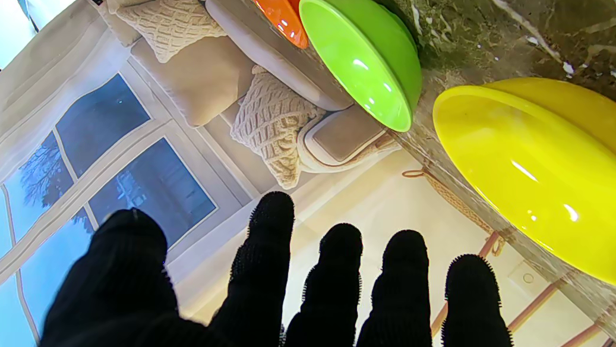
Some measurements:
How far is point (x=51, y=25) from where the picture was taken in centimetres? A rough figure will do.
about 85 cm

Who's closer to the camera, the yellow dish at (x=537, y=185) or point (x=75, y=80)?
the yellow dish at (x=537, y=185)

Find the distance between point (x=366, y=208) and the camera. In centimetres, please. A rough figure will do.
about 57 cm

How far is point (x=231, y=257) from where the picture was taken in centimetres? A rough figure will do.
about 54 cm

